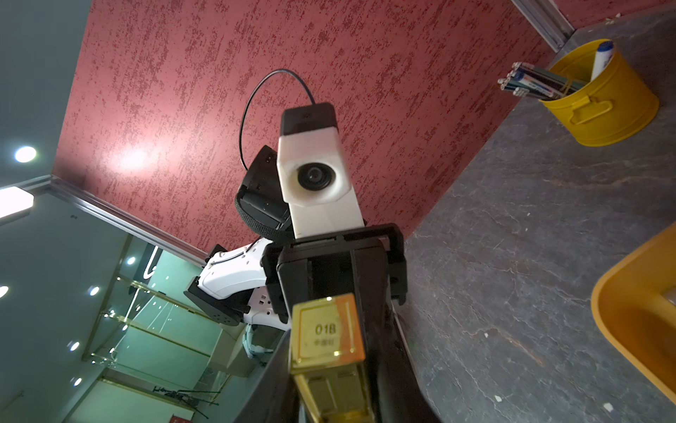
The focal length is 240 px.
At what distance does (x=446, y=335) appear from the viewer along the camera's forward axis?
449mm

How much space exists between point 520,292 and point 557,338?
0.242ft

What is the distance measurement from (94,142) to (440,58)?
3.045ft

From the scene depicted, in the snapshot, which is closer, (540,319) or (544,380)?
(544,380)

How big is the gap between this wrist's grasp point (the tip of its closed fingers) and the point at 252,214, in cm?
18.5

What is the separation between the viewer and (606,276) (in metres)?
0.251

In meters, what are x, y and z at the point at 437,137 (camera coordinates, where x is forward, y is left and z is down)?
(0.670, -0.294, -0.182)

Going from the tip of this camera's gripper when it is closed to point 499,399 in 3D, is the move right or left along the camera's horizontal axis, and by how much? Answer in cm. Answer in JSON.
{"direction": "right", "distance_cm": 23.4}

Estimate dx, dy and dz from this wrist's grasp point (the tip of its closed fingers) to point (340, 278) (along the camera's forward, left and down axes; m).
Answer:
(0.064, -0.004, -0.006)

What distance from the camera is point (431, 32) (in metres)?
0.578

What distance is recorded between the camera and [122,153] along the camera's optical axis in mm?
643

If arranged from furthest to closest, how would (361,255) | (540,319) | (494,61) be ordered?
(494,61) → (540,319) → (361,255)

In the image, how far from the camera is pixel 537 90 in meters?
0.352

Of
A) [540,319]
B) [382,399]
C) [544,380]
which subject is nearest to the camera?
[382,399]

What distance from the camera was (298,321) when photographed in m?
0.082

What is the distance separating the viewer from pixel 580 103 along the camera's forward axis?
33.1 cm

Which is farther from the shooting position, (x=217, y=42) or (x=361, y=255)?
(x=217, y=42)

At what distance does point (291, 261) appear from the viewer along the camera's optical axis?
15.3 cm

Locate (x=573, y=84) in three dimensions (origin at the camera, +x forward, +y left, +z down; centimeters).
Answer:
(35.1, -35.6, -16.8)

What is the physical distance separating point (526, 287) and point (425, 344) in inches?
8.35

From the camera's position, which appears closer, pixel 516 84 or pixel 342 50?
pixel 516 84

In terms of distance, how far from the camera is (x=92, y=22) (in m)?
0.536

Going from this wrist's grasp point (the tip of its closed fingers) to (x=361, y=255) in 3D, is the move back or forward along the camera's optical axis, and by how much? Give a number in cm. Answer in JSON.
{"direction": "forward", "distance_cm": 5.4}

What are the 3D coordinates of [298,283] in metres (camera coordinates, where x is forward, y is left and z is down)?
(0.142, 0.021, 0.043)

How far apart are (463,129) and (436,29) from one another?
0.246 metres

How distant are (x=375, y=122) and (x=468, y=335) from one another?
498 mm

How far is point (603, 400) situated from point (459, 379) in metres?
0.174
